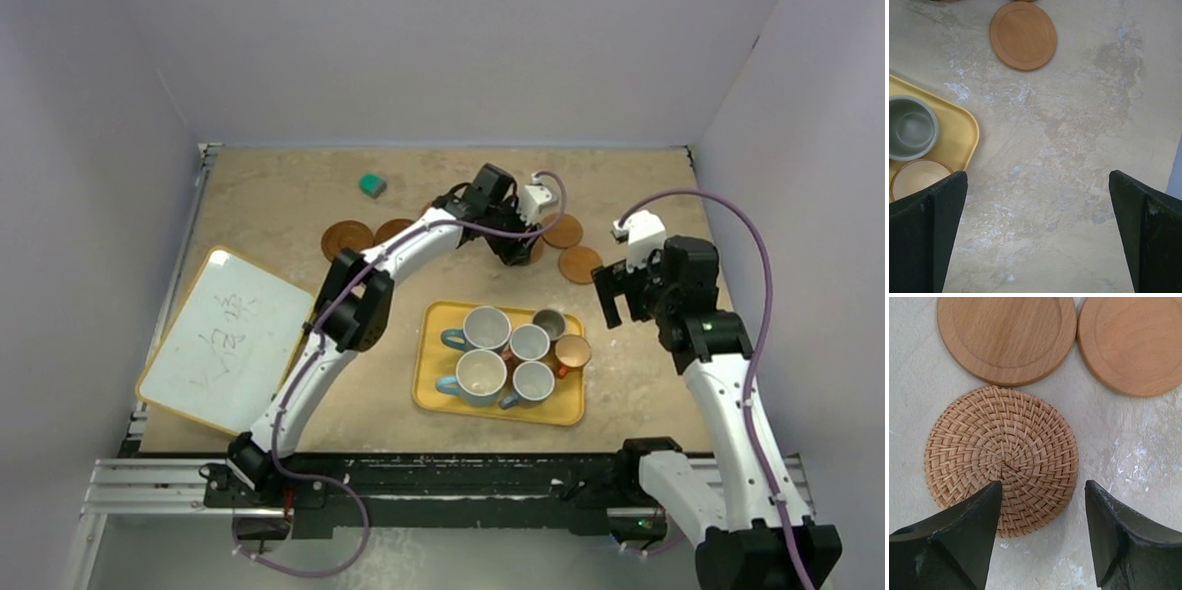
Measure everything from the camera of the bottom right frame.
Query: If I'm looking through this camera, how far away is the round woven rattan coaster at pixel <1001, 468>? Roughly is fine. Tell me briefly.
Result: The depth is 16 cm.
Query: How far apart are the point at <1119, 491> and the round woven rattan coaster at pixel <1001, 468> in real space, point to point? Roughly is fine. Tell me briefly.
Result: Approximately 8 cm.
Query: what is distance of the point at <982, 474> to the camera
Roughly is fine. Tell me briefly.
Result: Estimated at 16 cm.
